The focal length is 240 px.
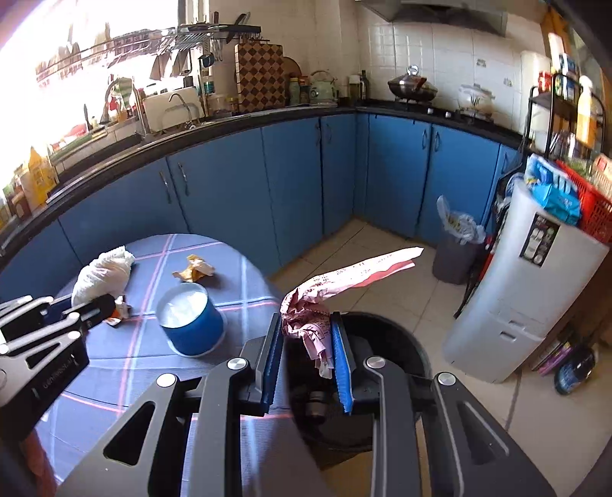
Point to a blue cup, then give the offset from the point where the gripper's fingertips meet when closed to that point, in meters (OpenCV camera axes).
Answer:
(191, 325), offset (-0.123, 0.034, 0.094)

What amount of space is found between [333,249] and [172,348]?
1.19 metres

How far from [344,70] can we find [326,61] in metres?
0.15

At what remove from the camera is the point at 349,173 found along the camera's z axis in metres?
1.35

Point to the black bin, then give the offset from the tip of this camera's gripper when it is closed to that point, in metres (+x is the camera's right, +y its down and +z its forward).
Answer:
(402, 344), offset (0.153, 0.099, 0.207)

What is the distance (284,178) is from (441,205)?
750 millimetres

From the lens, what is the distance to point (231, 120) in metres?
0.67

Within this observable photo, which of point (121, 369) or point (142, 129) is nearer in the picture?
point (121, 369)

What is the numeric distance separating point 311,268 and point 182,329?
1051mm

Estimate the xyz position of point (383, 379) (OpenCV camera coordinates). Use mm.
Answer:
(25, 38, 66)

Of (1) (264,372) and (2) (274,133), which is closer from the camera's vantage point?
(1) (264,372)

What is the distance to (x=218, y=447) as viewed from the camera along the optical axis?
40mm

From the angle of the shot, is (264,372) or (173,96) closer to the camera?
(264,372)

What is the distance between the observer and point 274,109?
1080 millimetres

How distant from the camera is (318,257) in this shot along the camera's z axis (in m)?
1.32

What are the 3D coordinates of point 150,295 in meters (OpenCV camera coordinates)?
(-0.254, 0.058, 0.321)

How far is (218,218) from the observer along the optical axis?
796 millimetres

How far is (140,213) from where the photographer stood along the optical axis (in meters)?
0.55

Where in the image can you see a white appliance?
(516, 298)

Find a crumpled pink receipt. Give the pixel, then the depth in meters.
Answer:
[318,317], 0.112 meters

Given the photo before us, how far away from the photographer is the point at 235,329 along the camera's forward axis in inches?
10.79
